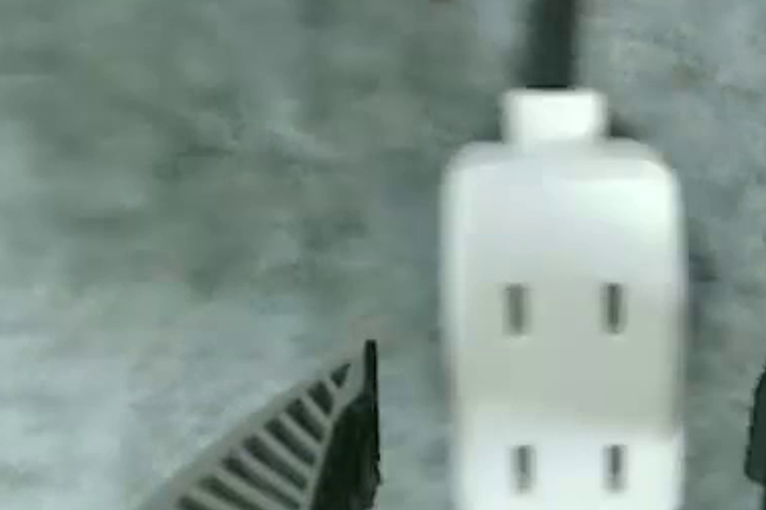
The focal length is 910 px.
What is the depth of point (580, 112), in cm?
12.8
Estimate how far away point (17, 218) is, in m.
0.151
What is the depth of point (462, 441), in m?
0.130
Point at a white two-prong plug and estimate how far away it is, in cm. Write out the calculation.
Location: (561, 216)
Endpoints: (443, 306), (685, 306)
Apparent size = 685 − 443 = 242 px
Real size ≈ 3.3 cm
Distance from the camera = focal length × real size / apparent size = 910 × 3.3 / 242 = 12.4 cm
